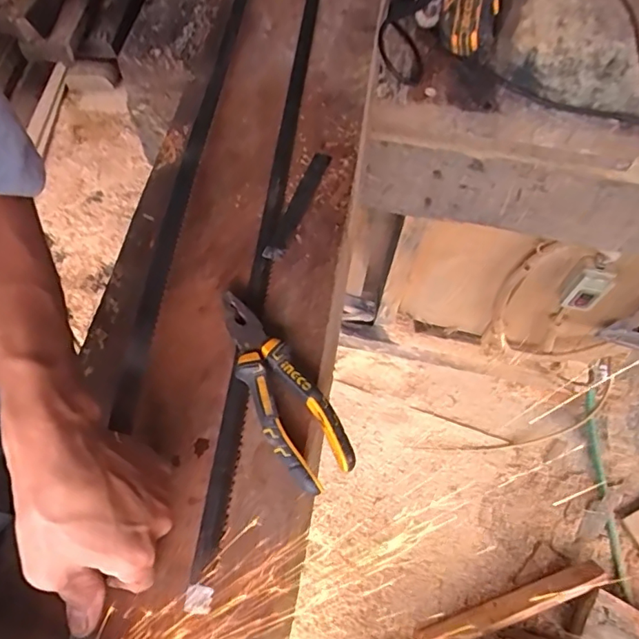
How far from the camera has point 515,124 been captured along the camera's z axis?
67.9 cm

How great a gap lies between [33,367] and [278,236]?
255 mm

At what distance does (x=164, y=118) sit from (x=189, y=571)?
65.8 cm

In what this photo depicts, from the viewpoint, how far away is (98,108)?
1.787 m

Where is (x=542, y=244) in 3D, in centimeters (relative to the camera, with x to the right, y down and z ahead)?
(38.6, -12.8, 90.7)

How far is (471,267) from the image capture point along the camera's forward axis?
1.045m

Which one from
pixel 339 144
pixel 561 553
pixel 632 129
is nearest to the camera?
pixel 339 144

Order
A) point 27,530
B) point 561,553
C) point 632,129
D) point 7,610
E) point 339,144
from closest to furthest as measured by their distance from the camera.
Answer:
point 27,530, point 7,610, point 339,144, point 632,129, point 561,553

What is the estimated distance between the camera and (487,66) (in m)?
0.703

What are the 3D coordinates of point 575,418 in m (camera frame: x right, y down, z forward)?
(0.643, 0.252, 1.292)

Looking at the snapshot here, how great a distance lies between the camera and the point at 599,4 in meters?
0.788

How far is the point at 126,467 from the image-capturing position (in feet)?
1.028

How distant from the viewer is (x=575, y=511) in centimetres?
119.6

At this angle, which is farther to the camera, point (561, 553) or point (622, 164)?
point (561, 553)

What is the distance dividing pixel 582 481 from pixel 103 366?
120.2 centimetres

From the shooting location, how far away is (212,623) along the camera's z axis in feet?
1.054

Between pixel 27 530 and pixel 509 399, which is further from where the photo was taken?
pixel 509 399

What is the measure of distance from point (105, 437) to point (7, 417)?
0.055 m

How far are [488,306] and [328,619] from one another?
77.2cm

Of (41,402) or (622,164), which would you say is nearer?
(41,402)

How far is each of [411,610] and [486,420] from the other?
0.490m

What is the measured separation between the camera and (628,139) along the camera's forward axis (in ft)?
2.195

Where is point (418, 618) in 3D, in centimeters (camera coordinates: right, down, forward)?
(22.0, 66.4, 110.1)
